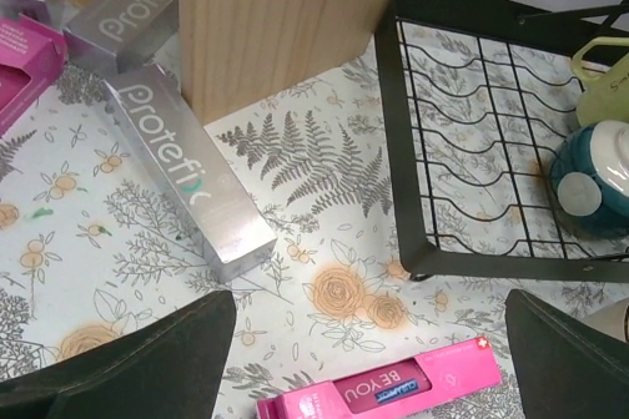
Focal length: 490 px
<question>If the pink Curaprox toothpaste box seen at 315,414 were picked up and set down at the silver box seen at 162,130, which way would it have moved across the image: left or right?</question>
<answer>left</answer>
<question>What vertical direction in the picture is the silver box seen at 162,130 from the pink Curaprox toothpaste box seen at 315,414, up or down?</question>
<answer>up</answer>
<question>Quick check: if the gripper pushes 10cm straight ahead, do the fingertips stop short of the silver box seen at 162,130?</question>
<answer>yes</answer>
